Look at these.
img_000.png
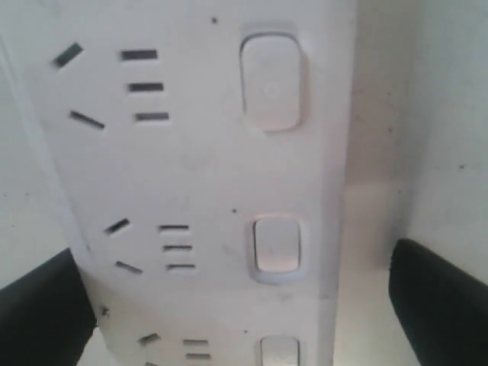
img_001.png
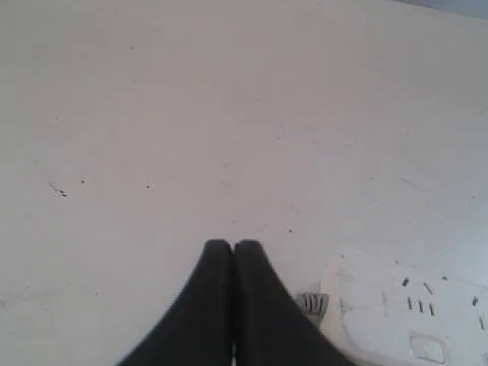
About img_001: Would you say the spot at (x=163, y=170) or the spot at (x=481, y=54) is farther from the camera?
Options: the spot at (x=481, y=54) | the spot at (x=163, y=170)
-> the spot at (x=481, y=54)
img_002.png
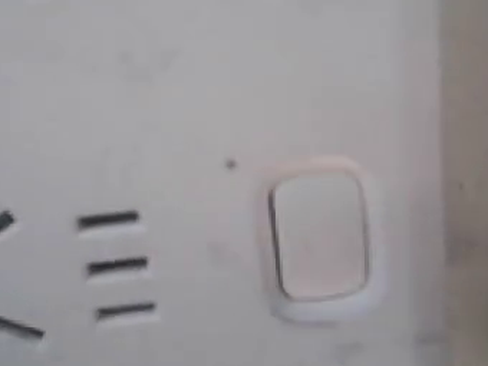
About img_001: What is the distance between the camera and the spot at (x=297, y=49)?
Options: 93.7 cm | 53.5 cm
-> 53.5 cm
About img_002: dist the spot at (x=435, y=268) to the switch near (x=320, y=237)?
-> 1.5 cm
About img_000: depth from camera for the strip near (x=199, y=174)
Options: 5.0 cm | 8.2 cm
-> 8.2 cm
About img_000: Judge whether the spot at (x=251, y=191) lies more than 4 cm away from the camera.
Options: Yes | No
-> Yes
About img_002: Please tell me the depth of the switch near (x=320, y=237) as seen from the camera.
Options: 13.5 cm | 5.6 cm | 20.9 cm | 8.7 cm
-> 8.7 cm
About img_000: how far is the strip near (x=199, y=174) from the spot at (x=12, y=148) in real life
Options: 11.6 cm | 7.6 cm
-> 7.6 cm
